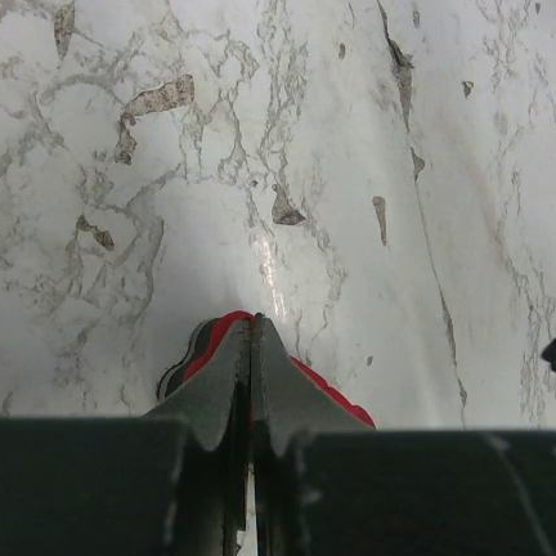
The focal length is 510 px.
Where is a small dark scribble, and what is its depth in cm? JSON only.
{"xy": [64, 16], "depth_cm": 14.5}
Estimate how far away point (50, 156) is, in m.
0.14
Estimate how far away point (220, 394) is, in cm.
9.0
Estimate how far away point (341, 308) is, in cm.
19.6
